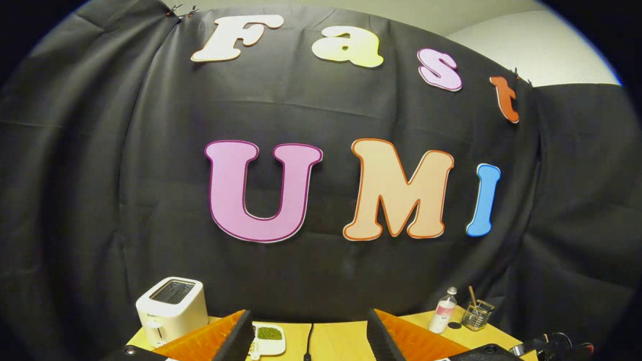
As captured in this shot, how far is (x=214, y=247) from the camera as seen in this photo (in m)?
0.56

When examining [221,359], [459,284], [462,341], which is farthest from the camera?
[459,284]

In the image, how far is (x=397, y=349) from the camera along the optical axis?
0.08m

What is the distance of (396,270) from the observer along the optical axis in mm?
643

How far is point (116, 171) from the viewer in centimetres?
49.4

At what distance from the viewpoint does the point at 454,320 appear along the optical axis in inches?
23.45

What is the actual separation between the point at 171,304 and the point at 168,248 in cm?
21.6

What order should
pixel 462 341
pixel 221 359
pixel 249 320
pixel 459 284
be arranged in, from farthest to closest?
pixel 459 284 > pixel 462 341 > pixel 249 320 > pixel 221 359

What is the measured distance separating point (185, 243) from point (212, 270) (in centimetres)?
11.8

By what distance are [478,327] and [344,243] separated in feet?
1.99

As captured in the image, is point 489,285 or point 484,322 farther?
point 489,285

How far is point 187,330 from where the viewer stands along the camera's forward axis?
0.35 meters

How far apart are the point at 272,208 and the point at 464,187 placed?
62.7 cm

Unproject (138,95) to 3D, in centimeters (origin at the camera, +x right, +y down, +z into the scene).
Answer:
(-59.2, -35.0, 54.2)

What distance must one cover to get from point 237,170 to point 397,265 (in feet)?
1.86

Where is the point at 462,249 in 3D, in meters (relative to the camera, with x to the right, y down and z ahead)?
(0.523, 0.267, 0.693)

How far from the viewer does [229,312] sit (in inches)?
21.86

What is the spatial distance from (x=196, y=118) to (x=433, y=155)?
710mm

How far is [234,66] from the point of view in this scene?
600 mm

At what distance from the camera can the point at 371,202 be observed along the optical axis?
617 millimetres

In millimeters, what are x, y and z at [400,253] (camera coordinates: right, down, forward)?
(247, 247, 644)

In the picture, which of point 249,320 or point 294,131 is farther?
point 294,131

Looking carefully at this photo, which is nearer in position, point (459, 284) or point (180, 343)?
point (180, 343)
